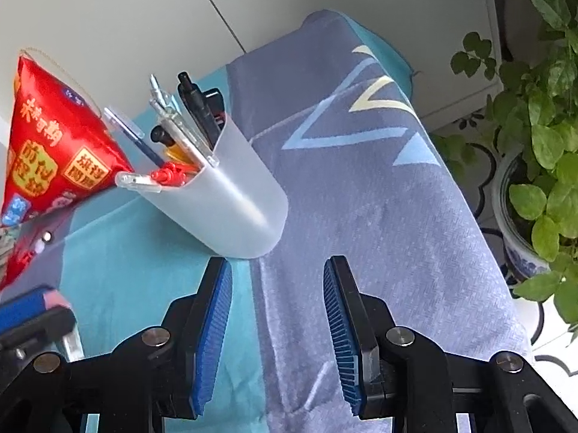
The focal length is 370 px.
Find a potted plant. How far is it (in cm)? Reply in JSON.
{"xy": [574, 184], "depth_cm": 27.8}
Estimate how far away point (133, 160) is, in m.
0.44
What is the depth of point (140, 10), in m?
0.58
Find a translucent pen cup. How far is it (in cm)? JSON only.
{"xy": [233, 206], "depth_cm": 22.6}
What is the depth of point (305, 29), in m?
0.44
